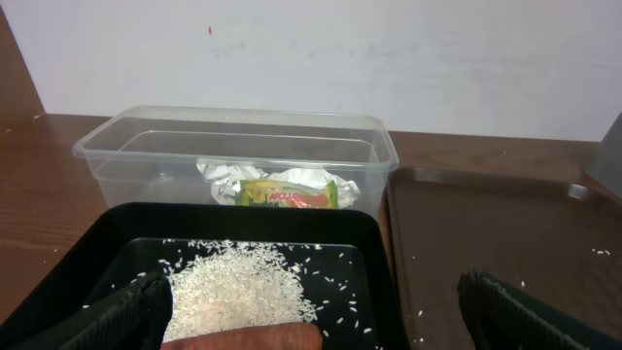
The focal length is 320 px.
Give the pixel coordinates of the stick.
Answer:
[243,337]

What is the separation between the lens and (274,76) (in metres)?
0.574

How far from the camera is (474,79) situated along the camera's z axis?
1.855 feet

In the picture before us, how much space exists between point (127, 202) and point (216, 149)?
151 mm

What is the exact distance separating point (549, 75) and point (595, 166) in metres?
0.179

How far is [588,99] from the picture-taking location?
22.68 inches

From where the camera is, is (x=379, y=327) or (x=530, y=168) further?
(x=530, y=168)

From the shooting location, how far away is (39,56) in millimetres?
568

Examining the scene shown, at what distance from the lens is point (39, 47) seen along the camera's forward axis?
559 mm

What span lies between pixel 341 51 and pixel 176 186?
370 millimetres

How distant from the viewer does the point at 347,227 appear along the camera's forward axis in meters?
0.332

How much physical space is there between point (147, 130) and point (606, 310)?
0.532 meters

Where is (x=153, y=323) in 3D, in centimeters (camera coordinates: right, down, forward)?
(-4.4, 4.0, 8.5)

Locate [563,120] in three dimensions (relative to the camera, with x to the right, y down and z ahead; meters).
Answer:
(0.477, -0.106, 0.598)

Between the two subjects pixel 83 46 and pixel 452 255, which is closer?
pixel 452 255

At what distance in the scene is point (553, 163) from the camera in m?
0.531

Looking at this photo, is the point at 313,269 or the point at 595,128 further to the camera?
the point at 595,128

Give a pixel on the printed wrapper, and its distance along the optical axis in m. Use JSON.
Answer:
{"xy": [287, 197], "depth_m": 0.352}

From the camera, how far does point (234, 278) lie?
29.5cm
